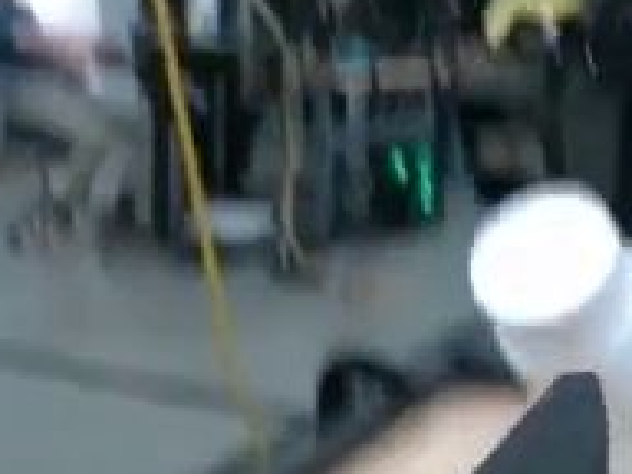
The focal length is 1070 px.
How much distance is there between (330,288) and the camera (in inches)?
181.45

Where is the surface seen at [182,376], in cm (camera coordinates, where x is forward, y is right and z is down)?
(353.4, -39.8, 44.1)

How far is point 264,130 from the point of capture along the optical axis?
5279mm

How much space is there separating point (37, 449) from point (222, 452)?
1.548ft

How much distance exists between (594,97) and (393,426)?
44.1 cm

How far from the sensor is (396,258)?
5.115 m

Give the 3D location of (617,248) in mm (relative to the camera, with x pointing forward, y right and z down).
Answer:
(235, 69, 3)

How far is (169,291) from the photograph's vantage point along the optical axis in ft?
14.859

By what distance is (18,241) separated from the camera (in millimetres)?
5301

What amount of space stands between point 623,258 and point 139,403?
3.155m

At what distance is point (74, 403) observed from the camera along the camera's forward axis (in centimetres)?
330.8

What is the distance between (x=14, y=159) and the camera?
5410 millimetres

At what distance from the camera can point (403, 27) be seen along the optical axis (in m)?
5.439

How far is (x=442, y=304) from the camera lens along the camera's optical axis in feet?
14.430

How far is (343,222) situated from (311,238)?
9.57 inches

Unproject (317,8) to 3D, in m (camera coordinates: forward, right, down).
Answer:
(5.390, 0.030, -1.141)

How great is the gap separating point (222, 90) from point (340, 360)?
451.3 cm
